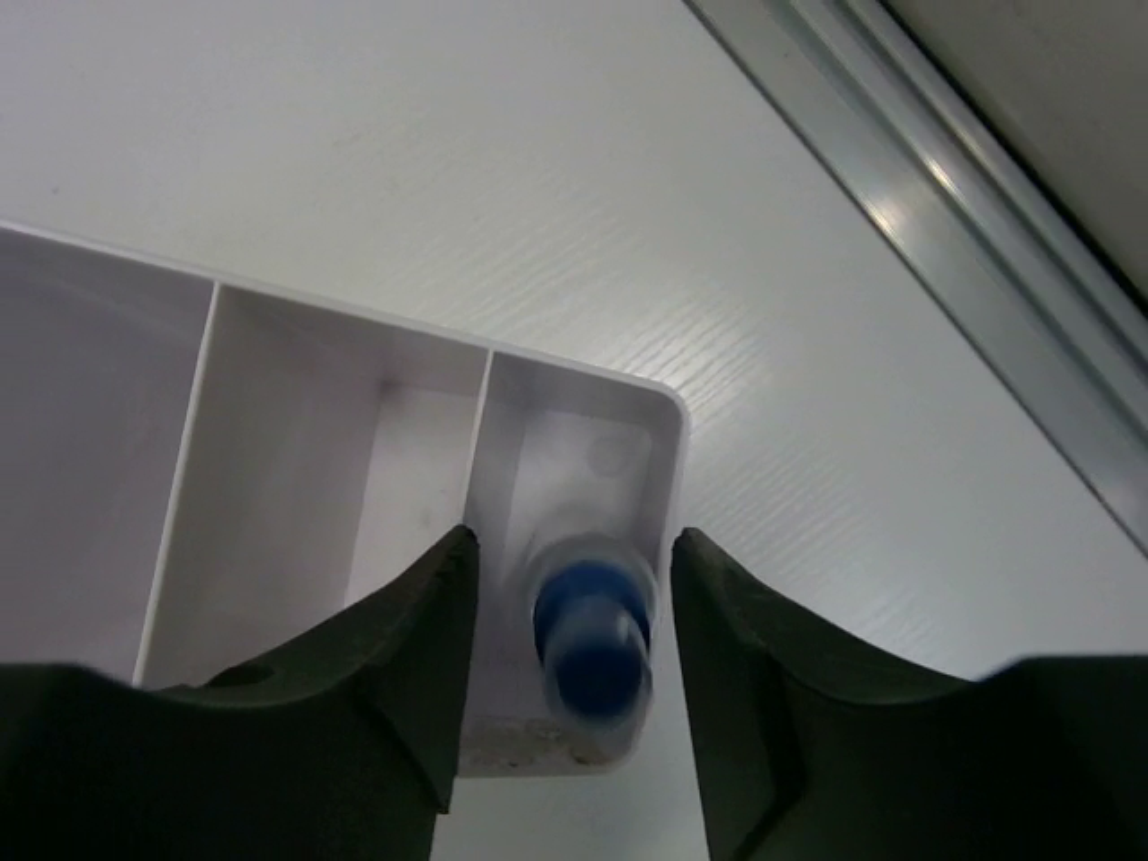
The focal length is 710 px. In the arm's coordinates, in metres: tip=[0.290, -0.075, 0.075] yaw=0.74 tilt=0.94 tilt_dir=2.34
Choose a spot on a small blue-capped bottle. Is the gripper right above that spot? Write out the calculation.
Small blue-capped bottle: at (587, 677)
Spot straight below the gripper: (588, 530)
Gap right in the image ≈ 0.003 m
Gap up in the image ≈ -0.022 m
Image right, in the arm's axes = (cos(yaw), sin(yaw)) = (cos(0.74), sin(0.74)) = (0.738, 0.674)
Image up, in the arm's axes = (-sin(yaw), cos(yaw)) = (-0.674, 0.738)
Move = gap right · image right + gap up · image up = 0.003 · (0.738, 0.674) + (-0.022) · (-0.674, 0.738) = (0.017, -0.014) m
Target = tip + move = (0.290, -0.075) + (0.017, -0.014) = (0.307, -0.089) m
Distance to move = √(0.017² + (-0.014)²) = 0.022 m
Lined up (within 0.02 m)? 0.022 ≥ 0.02, so no
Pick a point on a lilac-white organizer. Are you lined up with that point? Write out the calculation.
Lilac-white organizer: at (237, 456)
Spot straight below the gripper: (588, 530)
Gap right in the image ≈ -0.070 m
Gap up in the image ≈ 0.019 m
Image right, in the arm's axes = (cos(yaw), sin(yaw)) = (cos(0.74), sin(0.74)) = (0.738, 0.674)
Image up, in the arm's axes = (-sin(yaw), cos(yaw)) = (-0.674, 0.738)
Move = gap right · image right + gap up · image up = -0.070 · (0.738, 0.674) + 0.019 · (-0.674, 0.738) = (-0.064, -0.033) m
Target = tip + move = (0.290, -0.075) + (-0.064, -0.033) = (0.226, -0.108) m
Distance to move = √((-0.064)² + (-0.033)²) = 0.072 m
Lined up (within 0.02 m)? 0.072 ≥ 0.02, so no
